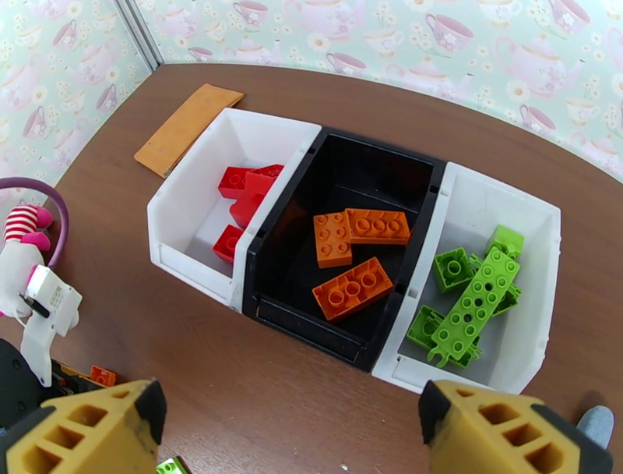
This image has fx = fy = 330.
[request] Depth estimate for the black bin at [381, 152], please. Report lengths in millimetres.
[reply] 275 millimetres
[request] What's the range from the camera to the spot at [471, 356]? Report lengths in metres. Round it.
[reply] 0.23 metres
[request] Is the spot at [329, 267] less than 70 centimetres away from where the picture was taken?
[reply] yes
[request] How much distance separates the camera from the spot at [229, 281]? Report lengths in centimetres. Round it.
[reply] 28 centimetres
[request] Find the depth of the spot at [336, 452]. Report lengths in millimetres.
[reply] 233 millimetres
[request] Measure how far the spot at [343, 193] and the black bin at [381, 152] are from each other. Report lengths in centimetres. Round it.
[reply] 8 centimetres
